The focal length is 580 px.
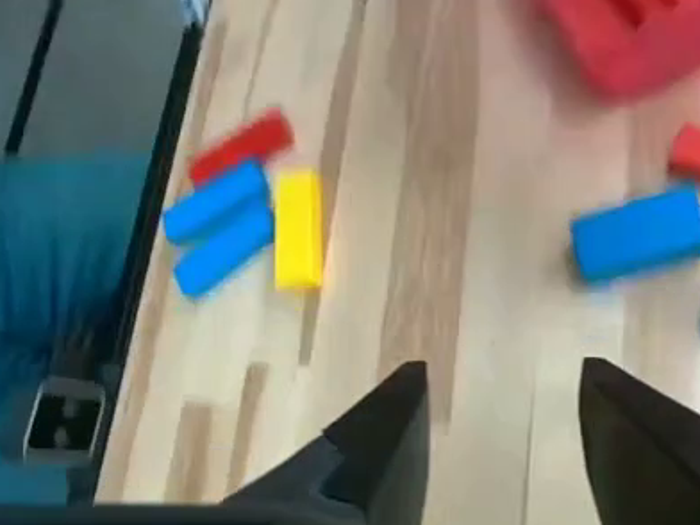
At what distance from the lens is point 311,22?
43.8cm

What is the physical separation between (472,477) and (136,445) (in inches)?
8.69

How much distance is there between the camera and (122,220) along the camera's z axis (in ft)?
2.661

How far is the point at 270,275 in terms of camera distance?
38.2cm

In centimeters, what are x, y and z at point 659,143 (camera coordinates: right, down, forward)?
(16.7, -6.5, 29.3)

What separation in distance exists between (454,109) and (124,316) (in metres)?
0.264

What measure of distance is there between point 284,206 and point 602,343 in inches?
8.17

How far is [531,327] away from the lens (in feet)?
0.964

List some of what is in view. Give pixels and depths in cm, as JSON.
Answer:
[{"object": "red bin", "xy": [670, 20], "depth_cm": 24.8}]

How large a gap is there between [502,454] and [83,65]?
2.129 m

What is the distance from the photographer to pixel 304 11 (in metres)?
0.445

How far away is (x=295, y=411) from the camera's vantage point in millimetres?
342

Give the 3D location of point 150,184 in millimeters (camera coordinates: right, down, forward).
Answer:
(-143, -56, 456)

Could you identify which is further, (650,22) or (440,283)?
(440,283)

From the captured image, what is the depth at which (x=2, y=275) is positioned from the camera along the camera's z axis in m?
0.811

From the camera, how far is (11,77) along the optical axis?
2209 mm

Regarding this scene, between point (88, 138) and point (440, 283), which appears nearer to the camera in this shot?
point (440, 283)

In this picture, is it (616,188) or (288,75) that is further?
(288,75)
